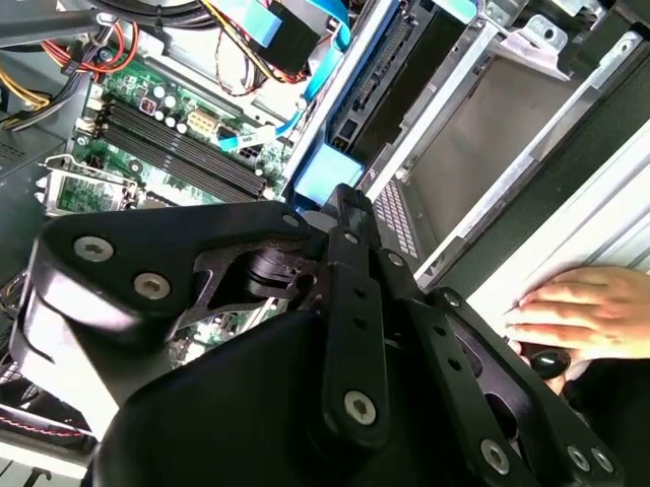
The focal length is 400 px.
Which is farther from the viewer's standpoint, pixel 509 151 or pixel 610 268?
pixel 610 268

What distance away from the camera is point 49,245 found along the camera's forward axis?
6.7cm

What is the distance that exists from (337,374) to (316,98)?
18.9 cm

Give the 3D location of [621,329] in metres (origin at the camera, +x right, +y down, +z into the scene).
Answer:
(0.266, 0.078, 0.355)

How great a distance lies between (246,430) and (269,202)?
0.07 metres

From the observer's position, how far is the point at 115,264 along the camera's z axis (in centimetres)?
7.0

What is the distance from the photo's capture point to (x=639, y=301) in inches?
14.07

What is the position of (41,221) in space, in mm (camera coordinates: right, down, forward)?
(-250, -18, 351)

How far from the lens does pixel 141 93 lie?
29.7cm

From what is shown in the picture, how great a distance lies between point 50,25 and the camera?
0.712 ft

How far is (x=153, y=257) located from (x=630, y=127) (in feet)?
0.55

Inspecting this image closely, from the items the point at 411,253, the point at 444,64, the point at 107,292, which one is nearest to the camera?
the point at 107,292

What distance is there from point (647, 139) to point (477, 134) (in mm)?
178

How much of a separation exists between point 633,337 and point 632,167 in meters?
0.15

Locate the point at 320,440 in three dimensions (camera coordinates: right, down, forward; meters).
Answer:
(-0.001, 0.031, 0.062)

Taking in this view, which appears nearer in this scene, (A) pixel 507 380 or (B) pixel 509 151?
(A) pixel 507 380

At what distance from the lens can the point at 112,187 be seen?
334 mm

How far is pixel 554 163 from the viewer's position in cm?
15.6

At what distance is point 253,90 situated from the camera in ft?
0.95

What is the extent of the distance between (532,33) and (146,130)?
26.6cm

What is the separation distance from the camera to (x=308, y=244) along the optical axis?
0.12 metres

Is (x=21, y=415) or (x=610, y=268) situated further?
(x=610, y=268)

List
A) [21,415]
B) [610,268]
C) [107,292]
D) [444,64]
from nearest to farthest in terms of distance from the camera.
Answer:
[107,292], [444,64], [21,415], [610,268]
